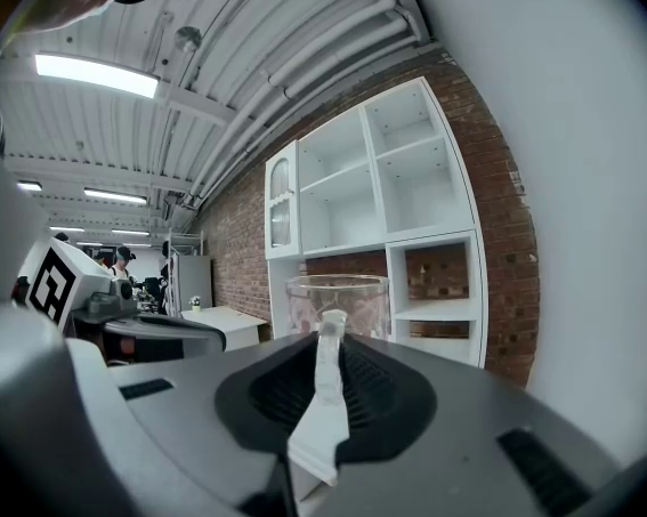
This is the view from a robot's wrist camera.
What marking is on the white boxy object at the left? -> A black diamond shape with white markings inside
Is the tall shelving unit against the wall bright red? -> No, the shelving unit is white.
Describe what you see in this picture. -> A wide-angle view over a grey and black surface shows a clear round container, a white shelving unit against a brick wall, and a workspace with people in the background under a ceiling with pipes and long lights.
please estimate depth for pixel (464, 203)
A rough figure will do. -> 0.41 metres
In this picture, how far from the camera is pixel (205, 142)? A rough figure will do. -> 1.88 metres
What's the distance to the point near (336, 304) from the camera position? A rough figure will do. -> 0.12 metres
